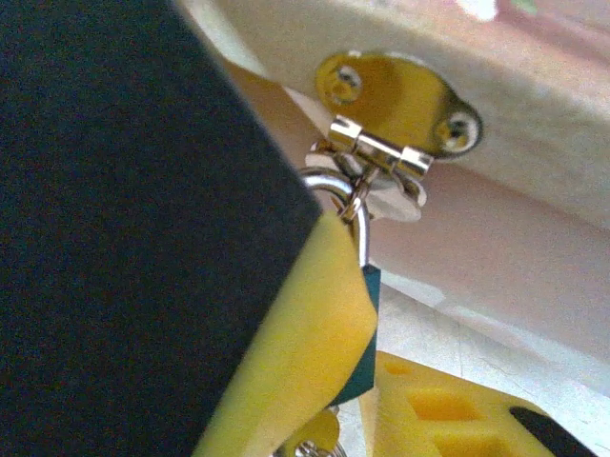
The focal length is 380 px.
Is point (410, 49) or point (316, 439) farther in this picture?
point (316, 439)

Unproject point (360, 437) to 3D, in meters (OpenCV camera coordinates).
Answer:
(0.025, 0.085, 0.151)

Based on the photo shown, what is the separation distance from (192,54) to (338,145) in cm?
4.0

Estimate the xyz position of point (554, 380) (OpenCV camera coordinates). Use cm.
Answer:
(10.4, 6.2, 15.2)

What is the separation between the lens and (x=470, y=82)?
0.156 feet

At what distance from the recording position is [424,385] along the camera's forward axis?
7.1 cm

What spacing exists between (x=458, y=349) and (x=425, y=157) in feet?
0.402

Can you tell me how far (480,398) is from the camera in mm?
66

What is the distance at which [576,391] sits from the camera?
0.151 meters

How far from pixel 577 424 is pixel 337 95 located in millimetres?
171

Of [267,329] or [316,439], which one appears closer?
[267,329]

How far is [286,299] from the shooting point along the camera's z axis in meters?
0.034

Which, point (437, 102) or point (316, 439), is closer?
point (437, 102)

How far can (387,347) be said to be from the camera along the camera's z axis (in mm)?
157

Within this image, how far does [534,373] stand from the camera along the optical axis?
0.153 meters

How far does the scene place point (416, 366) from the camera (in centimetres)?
8.0

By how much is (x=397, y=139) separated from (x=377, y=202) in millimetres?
18
